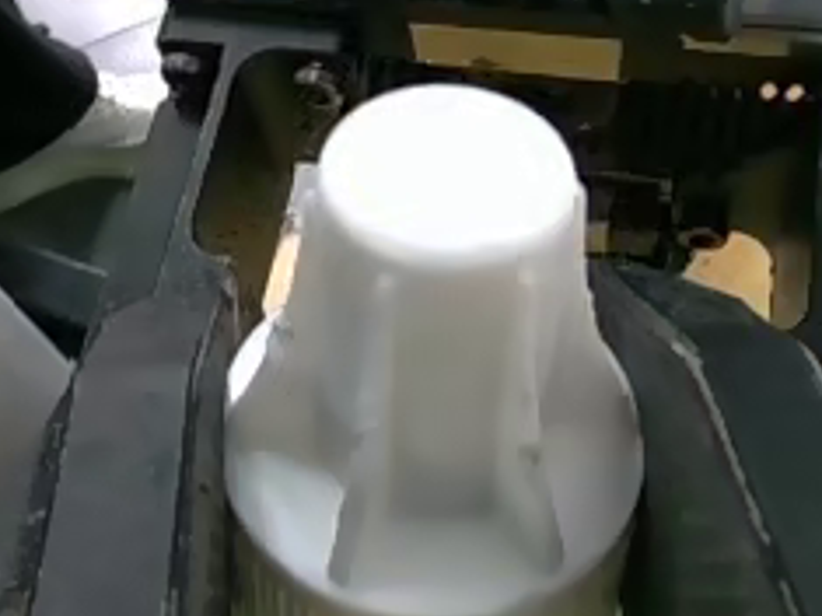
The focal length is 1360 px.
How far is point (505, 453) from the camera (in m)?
0.077
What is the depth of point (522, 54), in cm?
12.9
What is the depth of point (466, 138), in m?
0.080
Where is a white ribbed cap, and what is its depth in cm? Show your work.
Pixel: (428, 453)
Endpoints: (229, 428), (634, 428)
Size in pixels = 634 − 229 = 405 px
Real size ≈ 2.5 cm
Depth = focal length × real size ÷ size in pixels = 1360 × 2.5 ÷ 405 = 8.4 cm
